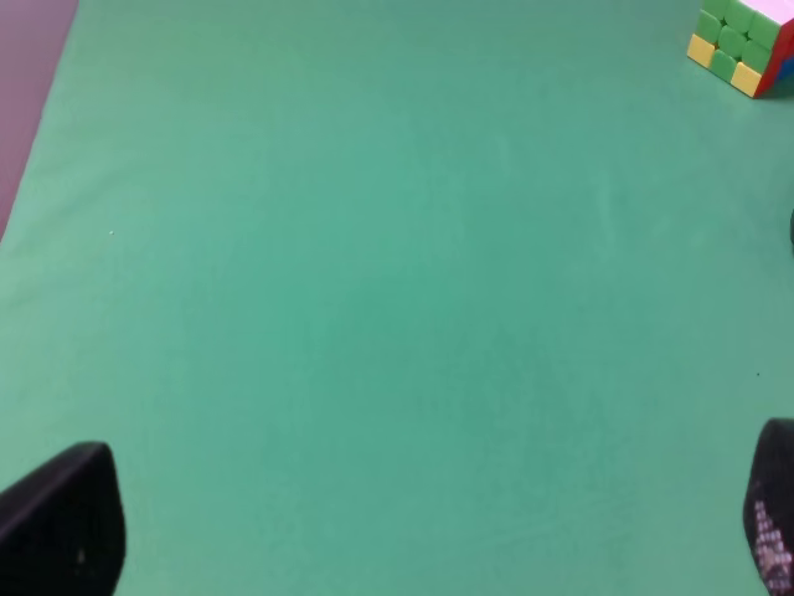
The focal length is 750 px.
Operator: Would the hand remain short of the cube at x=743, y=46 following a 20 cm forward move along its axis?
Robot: yes
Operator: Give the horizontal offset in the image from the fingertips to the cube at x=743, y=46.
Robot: 20.2 cm right
